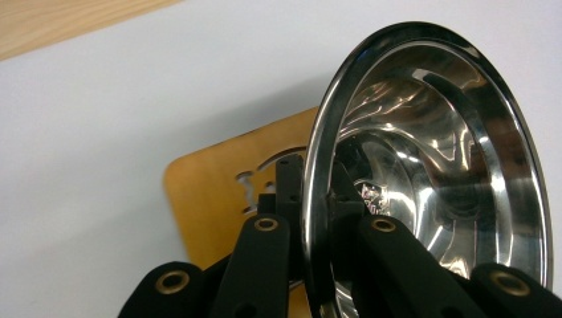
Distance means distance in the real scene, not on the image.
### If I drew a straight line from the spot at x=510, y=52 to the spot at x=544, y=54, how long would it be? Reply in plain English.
Going straight from the spot at x=510, y=52 to the spot at x=544, y=54 covers 0.026 m.

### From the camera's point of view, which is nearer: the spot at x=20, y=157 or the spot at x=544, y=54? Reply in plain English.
Between the spot at x=20, y=157 and the spot at x=544, y=54, the one more in the foreground is the spot at x=20, y=157.

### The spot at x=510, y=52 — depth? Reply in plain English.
From the lens, the spot at x=510, y=52 is about 0.212 m away.

